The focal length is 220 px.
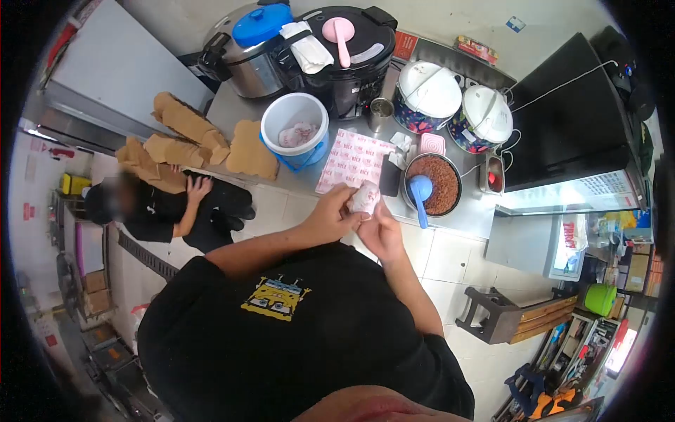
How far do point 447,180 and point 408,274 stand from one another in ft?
1.448

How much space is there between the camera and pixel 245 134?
2.805 ft

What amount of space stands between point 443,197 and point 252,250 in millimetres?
644

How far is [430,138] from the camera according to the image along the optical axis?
0.780 m

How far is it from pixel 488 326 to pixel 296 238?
1568 millimetres

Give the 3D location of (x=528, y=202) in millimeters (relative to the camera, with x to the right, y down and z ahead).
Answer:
(1288, -40, 1057)

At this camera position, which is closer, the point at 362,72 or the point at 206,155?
the point at 362,72

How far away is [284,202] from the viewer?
1638 millimetres

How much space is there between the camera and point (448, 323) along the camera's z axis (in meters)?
1.562

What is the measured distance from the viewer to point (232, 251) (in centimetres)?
39.0

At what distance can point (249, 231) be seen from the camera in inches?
62.87

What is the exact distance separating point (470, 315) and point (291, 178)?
166.9 cm

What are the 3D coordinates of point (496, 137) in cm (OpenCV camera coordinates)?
(60.7, -27.4, 64.5)

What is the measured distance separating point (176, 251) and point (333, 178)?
1.807 metres

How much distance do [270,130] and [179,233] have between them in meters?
0.761

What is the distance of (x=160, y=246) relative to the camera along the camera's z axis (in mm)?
1639

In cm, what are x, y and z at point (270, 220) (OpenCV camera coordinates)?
(-55.2, 9.4, 164.7)

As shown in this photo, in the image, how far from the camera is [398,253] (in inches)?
17.72

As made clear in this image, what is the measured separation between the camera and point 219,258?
381 mm

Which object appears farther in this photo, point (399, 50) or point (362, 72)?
point (399, 50)
